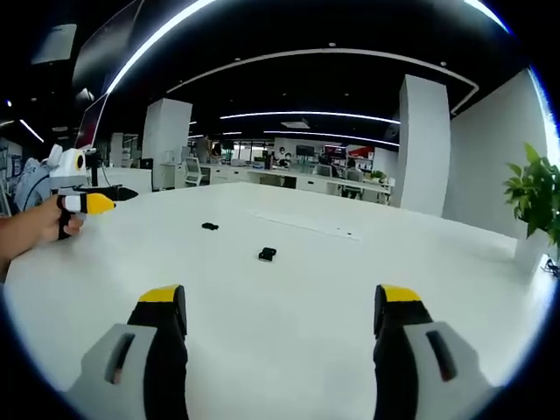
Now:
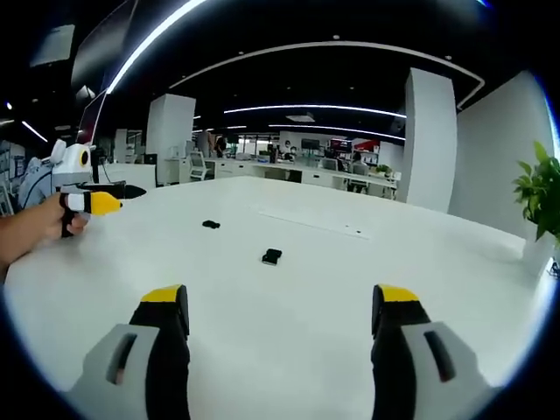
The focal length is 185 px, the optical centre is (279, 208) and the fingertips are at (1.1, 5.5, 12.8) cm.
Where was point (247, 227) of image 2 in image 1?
[244, 229]
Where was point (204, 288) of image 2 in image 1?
[200, 289]
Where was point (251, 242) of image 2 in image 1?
[247, 244]
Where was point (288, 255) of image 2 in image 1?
[284, 255]
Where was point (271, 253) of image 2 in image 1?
[267, 251]
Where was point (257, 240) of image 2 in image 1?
[253, 241]
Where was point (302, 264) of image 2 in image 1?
[298, 265]
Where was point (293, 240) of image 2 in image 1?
[288, 241]
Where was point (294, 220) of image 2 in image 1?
[289, 224]
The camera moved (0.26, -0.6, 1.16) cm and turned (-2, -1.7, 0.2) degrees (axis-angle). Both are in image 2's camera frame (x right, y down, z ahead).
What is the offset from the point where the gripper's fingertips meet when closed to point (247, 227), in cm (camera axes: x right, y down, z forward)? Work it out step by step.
Match in image 1: (244, 229)
Lens distortion: small
With the camera's turn undone = (244, 229) rotated by (2, 1.7, -0.2) degrees = (250, 223)
Parallax in y = 223 - 227 = -4 px, too small to triangulate
Depth ~ 33.7 cm
Right of the camera = (x - centre x) * depth / focal length = (247 - 279) * 33.7 / 185 = -5.8 cm
Down from the camera = (y - centre y) * depth / focal length = (227 - 208) * 33.7 / 185 = 3.5 cm
From the fingertips = (right, down, depth) - fingertips = (-5.8, 3.5, 33.7) - (1.1, 5.5, 12.8) = (-6.9, -2.0, 20.9) cm
Between the fingers? no
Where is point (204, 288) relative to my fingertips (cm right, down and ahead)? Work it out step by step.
Match in image 1: (200, 289)
Lens distortion: too large to triangulate
Depth ~ 16.6 cm
Right of the camera ~ -7.7 cm
Down from the camera ~ 8.3 cm
From the fingertips = (right, down, depth) - fingertips = (-7.7, 8.3, 16.6) - (1.1, 5.5, 12.8) = (-8.8, 2.8, 3.8) cm
Between the fingers? no
